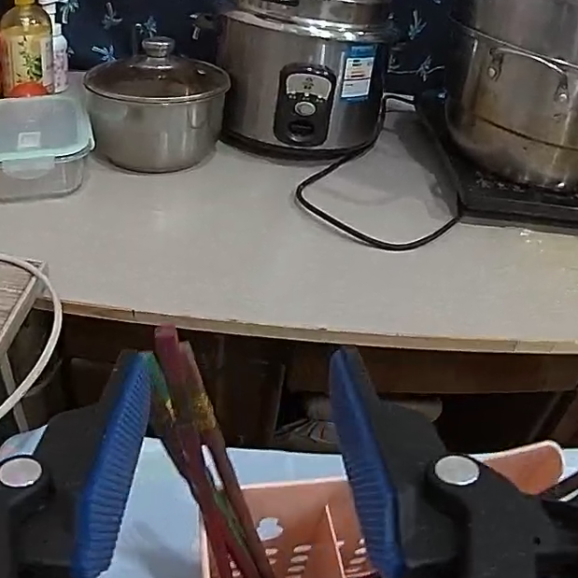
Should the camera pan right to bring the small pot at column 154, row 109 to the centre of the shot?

No

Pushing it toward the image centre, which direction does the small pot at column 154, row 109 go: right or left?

Right

